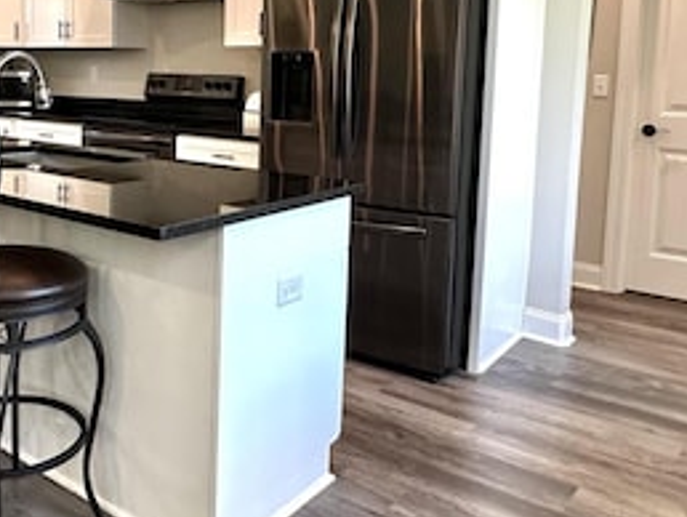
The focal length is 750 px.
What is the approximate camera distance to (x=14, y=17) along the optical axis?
4.85 m

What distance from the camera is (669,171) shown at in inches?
184

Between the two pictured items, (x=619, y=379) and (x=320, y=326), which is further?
(x=619, y=379)

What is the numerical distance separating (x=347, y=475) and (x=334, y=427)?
165 mm

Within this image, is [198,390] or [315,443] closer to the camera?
[198,390]

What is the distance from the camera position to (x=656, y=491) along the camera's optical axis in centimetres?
268

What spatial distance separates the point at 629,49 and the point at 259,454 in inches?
137

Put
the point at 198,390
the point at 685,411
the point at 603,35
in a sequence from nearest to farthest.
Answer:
the point at 198,390, the point at 685,411, the point at 603,35

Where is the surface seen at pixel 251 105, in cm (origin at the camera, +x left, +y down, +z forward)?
(49, -81, 393)

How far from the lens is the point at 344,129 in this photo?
3248 mm

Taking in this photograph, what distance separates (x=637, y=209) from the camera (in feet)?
15.6

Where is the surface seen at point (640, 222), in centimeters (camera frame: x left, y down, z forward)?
(-160, -25, 478)

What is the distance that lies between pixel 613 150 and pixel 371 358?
215 centimetres

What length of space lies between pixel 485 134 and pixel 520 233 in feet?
2.13

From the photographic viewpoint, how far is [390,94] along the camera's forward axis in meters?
3.14

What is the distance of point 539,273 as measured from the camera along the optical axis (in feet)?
12.7

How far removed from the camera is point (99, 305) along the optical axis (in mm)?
2005

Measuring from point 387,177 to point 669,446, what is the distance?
130cm

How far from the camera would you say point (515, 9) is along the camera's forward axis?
3.20 meters

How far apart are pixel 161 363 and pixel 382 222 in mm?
1555

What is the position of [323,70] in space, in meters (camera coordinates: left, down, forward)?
(0.09, -0.82, 3.24)

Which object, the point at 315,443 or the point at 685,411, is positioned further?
the point at 685,411

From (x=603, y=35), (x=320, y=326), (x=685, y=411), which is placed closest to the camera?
(x=320, y=326)
